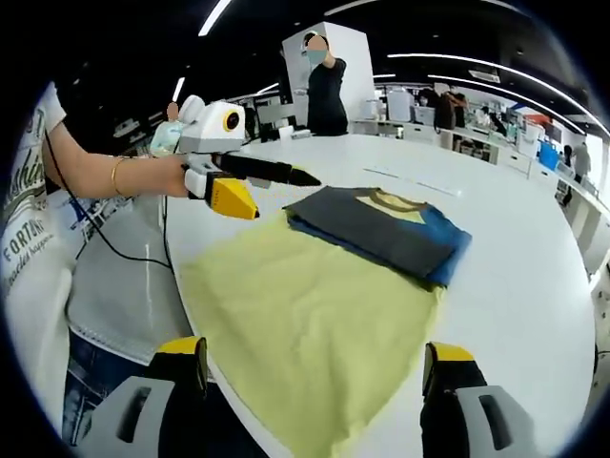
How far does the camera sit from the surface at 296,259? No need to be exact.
Approx. 30 centimeters
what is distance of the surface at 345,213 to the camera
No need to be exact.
Approx. 36 centimeters
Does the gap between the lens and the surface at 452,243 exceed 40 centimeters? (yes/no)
No
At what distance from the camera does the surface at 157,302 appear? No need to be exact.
Approx. 25 centimeters
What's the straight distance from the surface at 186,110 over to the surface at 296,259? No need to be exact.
Approx. 25 centimeters
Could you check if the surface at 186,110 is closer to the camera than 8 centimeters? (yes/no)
No
